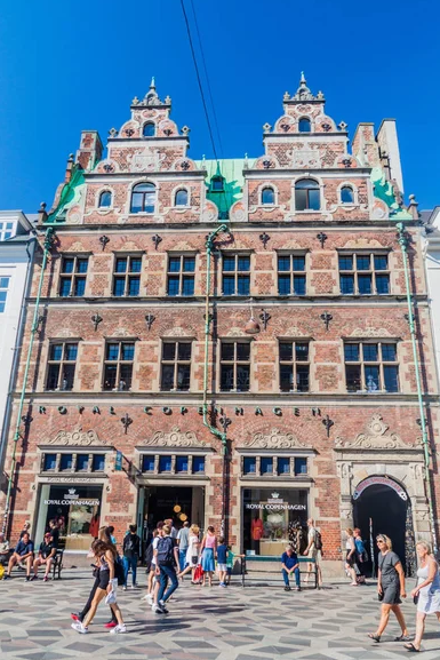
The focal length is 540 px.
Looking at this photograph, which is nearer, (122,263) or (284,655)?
(284,655)

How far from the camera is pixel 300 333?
71.9 ft

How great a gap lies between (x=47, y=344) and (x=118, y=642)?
51.3ft

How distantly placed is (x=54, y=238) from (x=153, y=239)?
14.9ft

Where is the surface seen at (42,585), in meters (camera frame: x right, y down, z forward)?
(-5.03, 7.24, 15.46)

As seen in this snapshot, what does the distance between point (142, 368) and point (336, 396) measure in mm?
7731

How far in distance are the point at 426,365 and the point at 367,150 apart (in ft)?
39.4

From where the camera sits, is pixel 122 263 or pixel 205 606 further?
pixel 122 263

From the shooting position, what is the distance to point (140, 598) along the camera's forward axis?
44.1 ft

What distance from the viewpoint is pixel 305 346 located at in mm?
21958

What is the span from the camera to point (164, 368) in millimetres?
22087

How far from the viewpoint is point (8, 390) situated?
2195cm

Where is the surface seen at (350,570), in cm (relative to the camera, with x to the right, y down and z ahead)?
(420, 774, 1761)

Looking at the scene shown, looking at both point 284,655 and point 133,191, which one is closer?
point 284,655

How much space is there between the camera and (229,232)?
2363cm

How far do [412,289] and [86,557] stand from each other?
53.7ft

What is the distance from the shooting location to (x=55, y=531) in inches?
694

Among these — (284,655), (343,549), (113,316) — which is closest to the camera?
(284,655)

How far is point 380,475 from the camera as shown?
66.0 ft

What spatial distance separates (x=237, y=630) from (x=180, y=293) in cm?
1490

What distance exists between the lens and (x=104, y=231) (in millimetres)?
24115

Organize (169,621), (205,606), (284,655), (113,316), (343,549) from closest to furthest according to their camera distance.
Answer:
(284,655) < (169,621) < (205,606) < (343,549) < (113,316)

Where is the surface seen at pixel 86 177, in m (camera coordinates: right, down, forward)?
(-6.16, -7.01, 25.04)
